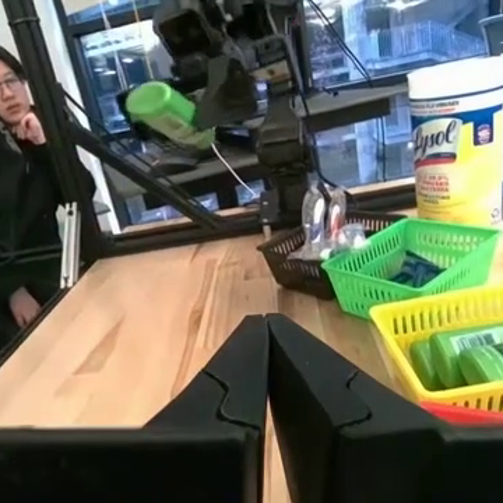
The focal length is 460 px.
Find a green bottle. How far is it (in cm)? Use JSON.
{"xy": [158, 106], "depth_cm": 34.8}
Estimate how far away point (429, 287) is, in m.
0.382
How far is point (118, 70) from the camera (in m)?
3.442
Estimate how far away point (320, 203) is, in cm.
61.7
